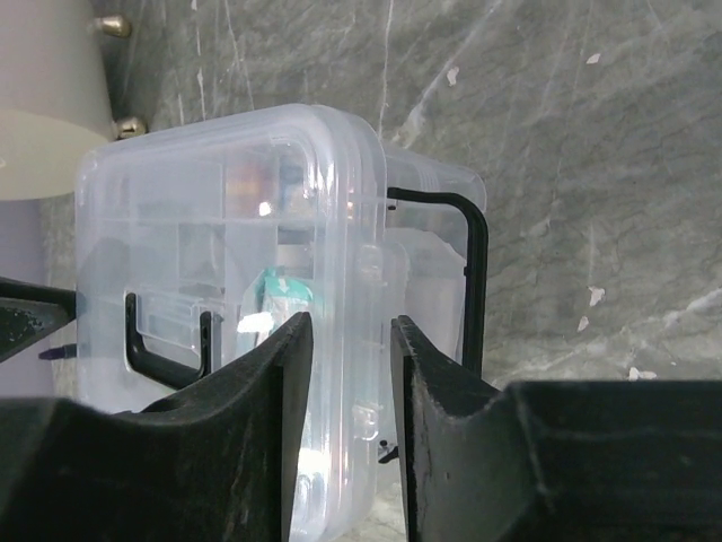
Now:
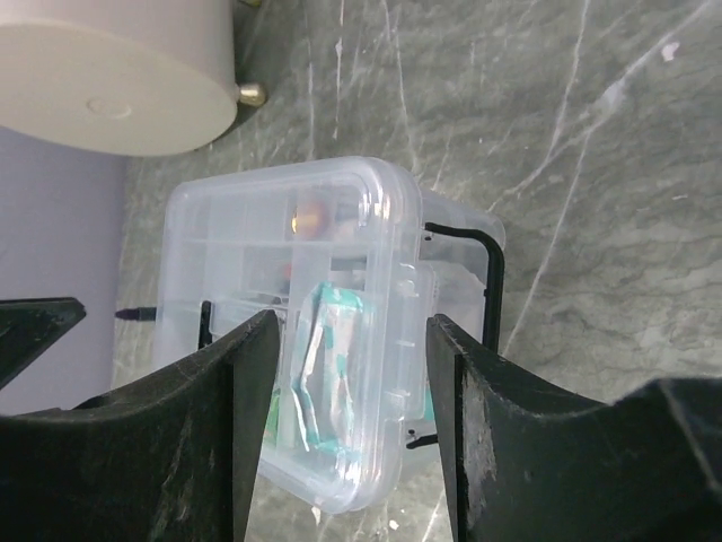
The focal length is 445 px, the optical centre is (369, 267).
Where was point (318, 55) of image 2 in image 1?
[184, 86]
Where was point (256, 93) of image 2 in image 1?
[135, 126]
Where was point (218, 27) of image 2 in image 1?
[79, 69]
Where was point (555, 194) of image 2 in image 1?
hidden
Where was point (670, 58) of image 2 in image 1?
[454, 81]
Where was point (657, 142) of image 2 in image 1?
[452, 161]
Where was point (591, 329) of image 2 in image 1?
hidden
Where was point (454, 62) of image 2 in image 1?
[292, 90]
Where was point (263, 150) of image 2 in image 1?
hidden
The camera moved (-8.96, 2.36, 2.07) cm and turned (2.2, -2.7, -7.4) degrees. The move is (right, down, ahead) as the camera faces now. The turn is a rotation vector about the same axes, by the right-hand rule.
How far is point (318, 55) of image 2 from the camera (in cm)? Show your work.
In image 1: (184, 86)
Lens distortion: small
Corrected for the turn = (184, 86) rotated by (-2.2, 2.7, 7.4) degrees = (233, 88)
Parallax in x = 233 − 318 = -85 px
Pixels from centre = 233 − 369 = -136 px
Depth = (focal length × move right − pixels from centre × move ahead) / parallax = (445 × (-8.96) − (-136) × 2.07) / (-85) = (-3987.2 − (-281.52)) / (-85) = -3705.68 / (-85) = 43.6 cm
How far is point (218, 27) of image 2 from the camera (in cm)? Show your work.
In image 1: (79, 69)
Lens distortion: small
Corrected for the turn = (79, 69) rotated by (-2.2, 2.7, 7.4) degrees = (138, 62)
Parallax in x = 138 − 218 = -80 px
Pixels from centre = 138 − 369 = -231 px
Depth = (focal length × move right − pixels from centre × move ahead) / parallax = (445 × (-8.96) − (-231) × 2.07) / (-80) = (-3987.2 − (-478.17)) / (-80) = -3509.03 / (-80) = 43.9 cm
